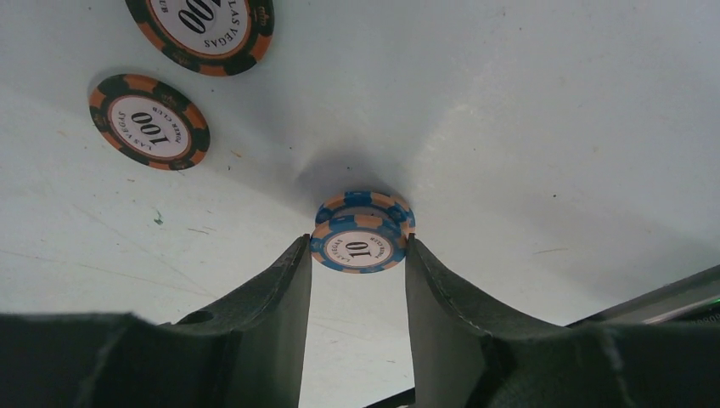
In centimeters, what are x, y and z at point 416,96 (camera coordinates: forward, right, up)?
(12.0, 1.8, 3.5)

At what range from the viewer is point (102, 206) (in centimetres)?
16.9

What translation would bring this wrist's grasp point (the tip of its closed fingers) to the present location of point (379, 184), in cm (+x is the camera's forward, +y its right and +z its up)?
(0.2, 0.8, 2.5)

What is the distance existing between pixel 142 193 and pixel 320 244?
3.34 inches

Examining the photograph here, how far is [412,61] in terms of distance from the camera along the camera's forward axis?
0.364ft

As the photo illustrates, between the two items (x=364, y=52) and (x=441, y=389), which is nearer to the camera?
(x=441, y=389)

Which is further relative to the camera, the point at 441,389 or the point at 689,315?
the point at 689,315

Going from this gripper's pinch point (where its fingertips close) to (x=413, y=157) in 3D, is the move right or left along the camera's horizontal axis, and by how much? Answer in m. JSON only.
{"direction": "right", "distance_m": 0.021}

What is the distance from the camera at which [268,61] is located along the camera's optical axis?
0.371 ft

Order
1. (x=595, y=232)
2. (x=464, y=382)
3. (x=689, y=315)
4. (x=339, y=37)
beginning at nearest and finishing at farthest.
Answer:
(x=464, y=382) < (x=339, y=37) < (x=595, y=232) < (x=689, y=315)

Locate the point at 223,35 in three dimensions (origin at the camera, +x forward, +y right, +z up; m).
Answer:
(0.105, -0.040, 0.049)

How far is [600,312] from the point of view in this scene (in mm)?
226

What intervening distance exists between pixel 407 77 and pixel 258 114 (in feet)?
0.174

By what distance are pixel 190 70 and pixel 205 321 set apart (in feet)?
0.277

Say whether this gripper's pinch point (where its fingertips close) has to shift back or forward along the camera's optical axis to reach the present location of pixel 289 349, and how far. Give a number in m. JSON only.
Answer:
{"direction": "back", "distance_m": 0.059}

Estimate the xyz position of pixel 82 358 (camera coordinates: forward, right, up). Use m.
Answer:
(0.031, -0.024, -0.013)

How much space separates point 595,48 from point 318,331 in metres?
0.232

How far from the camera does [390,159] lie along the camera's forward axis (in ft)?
0.461

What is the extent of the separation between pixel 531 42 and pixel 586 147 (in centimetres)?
5.0

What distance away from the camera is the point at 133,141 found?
0.135m

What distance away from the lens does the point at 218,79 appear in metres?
0.118

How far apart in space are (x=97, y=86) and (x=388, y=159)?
103 millimetres

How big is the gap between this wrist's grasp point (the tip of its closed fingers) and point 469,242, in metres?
0.060

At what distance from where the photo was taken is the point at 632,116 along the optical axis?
0.122 meters

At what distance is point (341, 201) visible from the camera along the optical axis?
149mm

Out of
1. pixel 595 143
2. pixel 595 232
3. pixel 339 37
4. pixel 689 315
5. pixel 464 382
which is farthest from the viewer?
pixel 689 315
